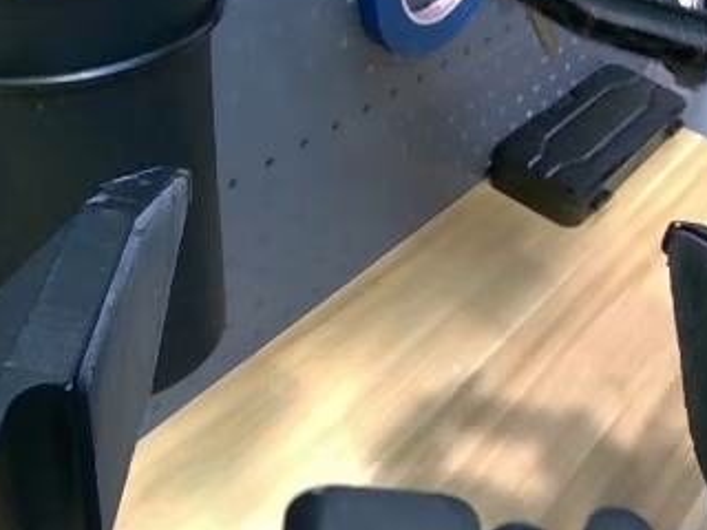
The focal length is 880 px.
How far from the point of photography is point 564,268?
58.1 centimetres

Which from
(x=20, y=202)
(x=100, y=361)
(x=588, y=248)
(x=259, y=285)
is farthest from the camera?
(x=588, y=248)

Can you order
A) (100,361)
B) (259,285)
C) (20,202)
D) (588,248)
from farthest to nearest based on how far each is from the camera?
1. (588,248)
2. (259,285)
3. (20,202)
4. (100,361)

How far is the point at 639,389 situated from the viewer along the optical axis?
0.503 m

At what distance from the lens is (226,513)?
44.5cm

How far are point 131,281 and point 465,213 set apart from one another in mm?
533

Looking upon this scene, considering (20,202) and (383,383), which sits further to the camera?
(383,383)

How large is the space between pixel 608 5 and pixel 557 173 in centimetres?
32.1

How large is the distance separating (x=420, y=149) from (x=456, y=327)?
0.368 feet

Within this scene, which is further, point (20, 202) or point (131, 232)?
point (20, 202)

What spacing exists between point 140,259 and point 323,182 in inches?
13.94

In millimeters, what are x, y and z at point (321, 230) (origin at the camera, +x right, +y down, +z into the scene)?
(-18, -19, 474)

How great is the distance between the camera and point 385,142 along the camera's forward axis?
480mm

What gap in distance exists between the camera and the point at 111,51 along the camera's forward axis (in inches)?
6.85

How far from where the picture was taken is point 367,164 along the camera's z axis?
18.77 inches

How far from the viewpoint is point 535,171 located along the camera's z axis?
61.4 cm

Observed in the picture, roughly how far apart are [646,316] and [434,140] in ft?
0.574

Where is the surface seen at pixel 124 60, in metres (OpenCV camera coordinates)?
(-0.047, -0.042, 0.177)

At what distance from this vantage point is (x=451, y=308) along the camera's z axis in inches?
21.73

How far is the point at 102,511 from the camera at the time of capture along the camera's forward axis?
92mm

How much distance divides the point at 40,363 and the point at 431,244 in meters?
0.518

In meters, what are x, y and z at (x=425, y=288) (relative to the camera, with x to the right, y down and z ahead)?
(0.046, 0.014, 0.565)
